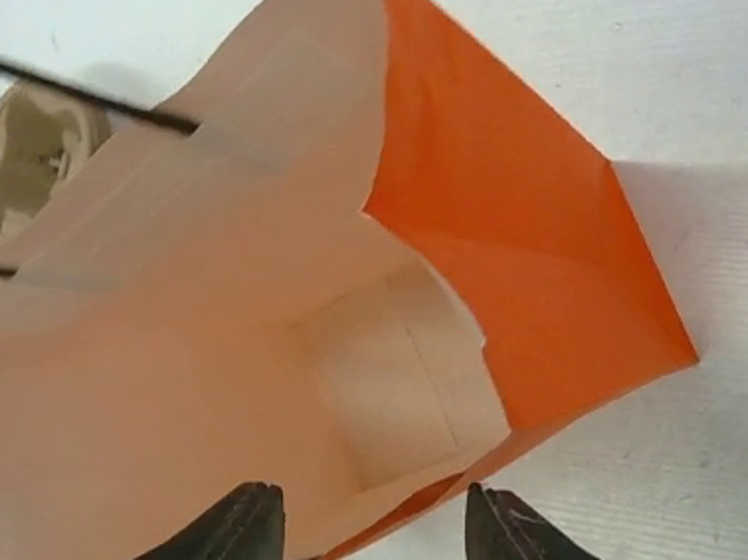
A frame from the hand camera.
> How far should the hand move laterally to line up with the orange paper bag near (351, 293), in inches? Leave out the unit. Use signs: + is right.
-0.4
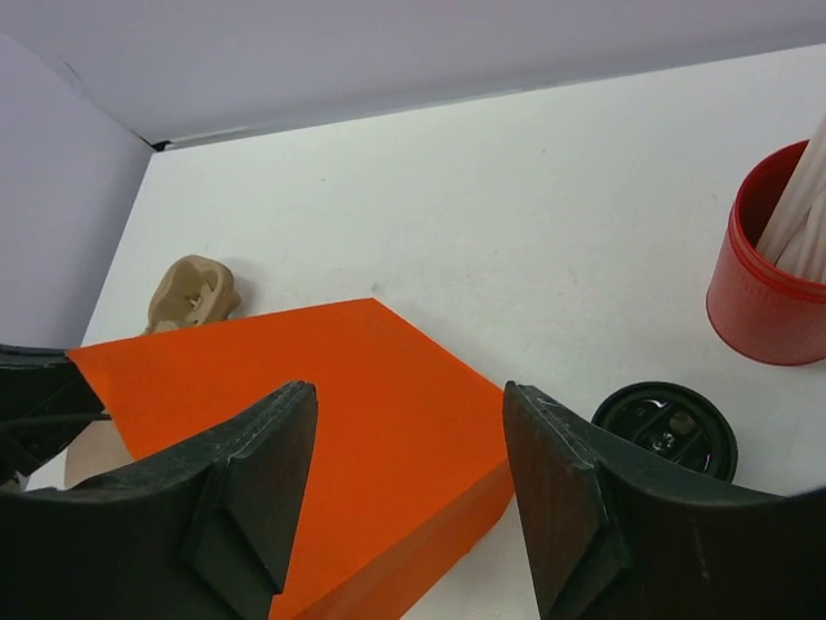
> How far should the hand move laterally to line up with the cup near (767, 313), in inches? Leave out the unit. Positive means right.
9.6
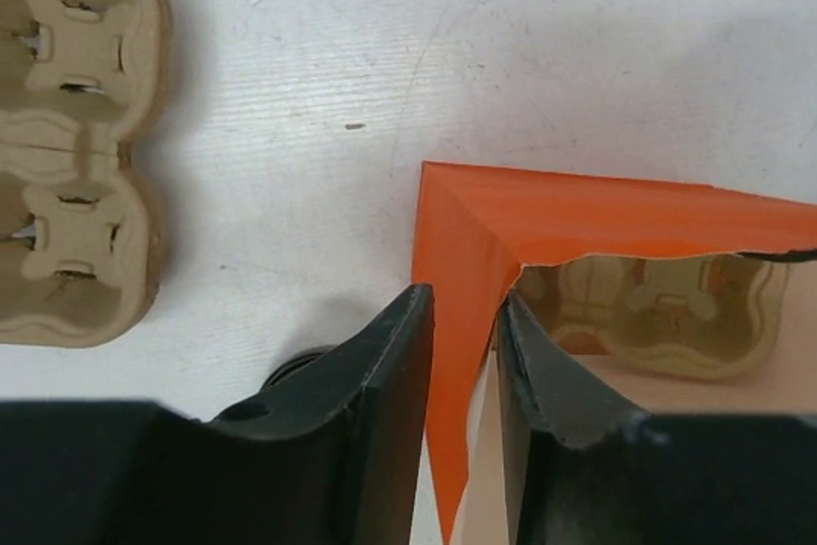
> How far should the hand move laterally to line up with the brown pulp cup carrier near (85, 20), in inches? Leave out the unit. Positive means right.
-8.6
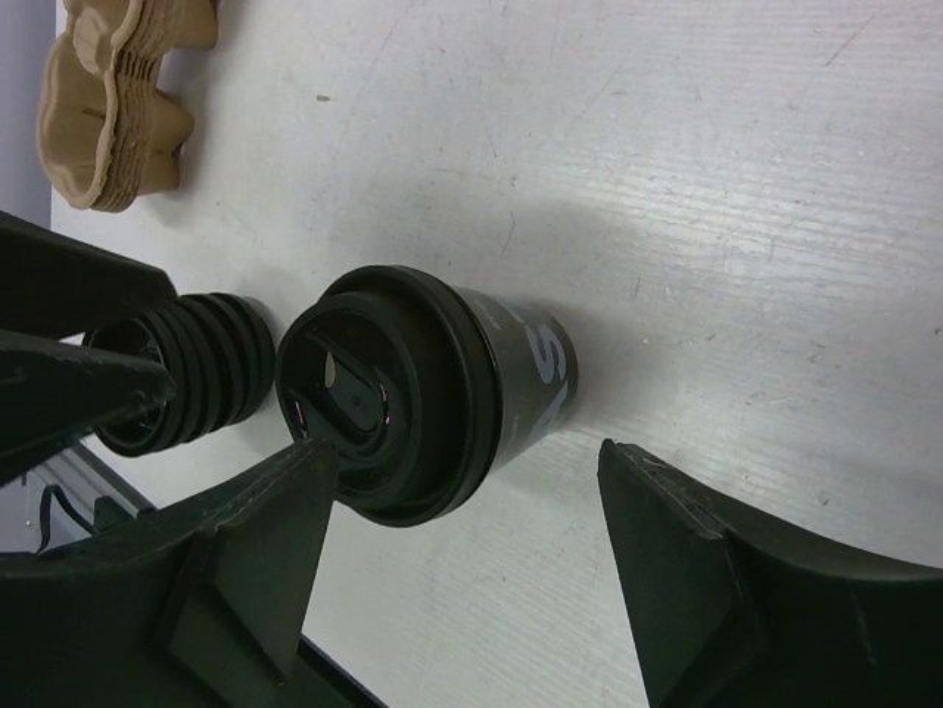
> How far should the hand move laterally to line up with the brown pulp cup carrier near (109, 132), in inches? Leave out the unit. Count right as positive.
-8.9
